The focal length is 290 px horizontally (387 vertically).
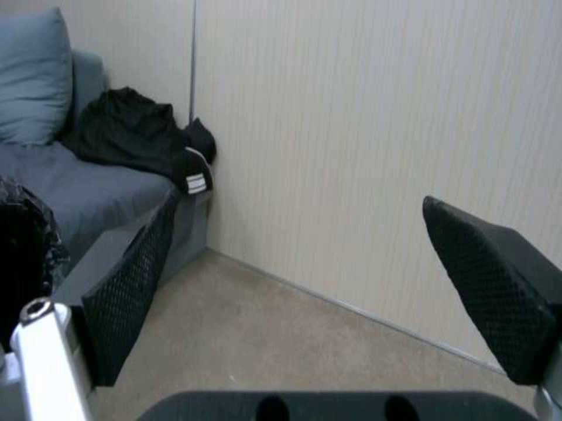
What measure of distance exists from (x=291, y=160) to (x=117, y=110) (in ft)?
2.180

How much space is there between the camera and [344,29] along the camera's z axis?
873mm

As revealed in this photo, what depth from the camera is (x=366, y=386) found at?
0.753 meters

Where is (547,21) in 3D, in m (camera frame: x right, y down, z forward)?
(0.655, -0.356, 0.698)

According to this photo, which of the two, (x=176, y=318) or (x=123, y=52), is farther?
(x=123, y=52)

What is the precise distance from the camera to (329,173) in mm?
957

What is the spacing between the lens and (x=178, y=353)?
74.2 cm

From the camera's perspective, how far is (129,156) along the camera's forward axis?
3.015 ft

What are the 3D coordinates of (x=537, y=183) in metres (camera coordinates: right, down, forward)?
(0.677, -0.059, 0.750)

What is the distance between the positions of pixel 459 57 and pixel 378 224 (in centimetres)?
41.8

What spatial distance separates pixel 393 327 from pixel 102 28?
4.779 feet

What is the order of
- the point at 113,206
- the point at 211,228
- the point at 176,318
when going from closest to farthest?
the point at 113,206 → the point at 176,318 → the point at 211,228

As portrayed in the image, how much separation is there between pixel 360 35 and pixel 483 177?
467mm

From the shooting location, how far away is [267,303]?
37.95 inches

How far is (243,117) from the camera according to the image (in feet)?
3.415

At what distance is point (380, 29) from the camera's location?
2.745 ft

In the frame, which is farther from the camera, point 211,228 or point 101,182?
point 211,228

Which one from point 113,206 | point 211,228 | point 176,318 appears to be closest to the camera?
point 113,206

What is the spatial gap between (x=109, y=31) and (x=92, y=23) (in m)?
0.104

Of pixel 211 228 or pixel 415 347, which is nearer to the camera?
pixel 415 347

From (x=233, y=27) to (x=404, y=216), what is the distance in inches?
29.45

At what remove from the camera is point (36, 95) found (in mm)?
1004

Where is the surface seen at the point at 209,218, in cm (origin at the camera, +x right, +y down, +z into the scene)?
(-29.2, 1.7, 116.9)
